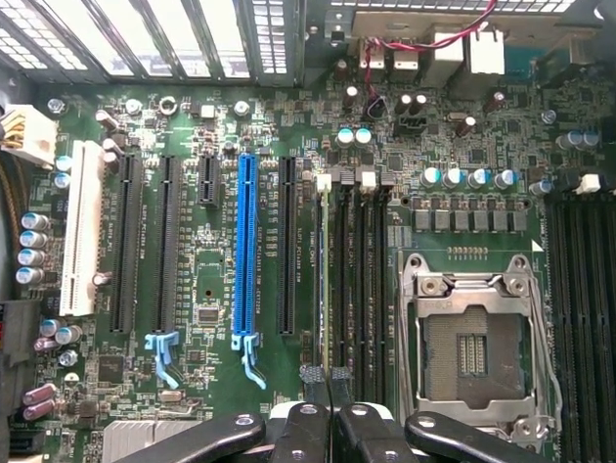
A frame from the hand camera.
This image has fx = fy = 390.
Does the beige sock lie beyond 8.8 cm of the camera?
This image doesn't seem to have a beige sock in it.
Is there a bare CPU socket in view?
Yes
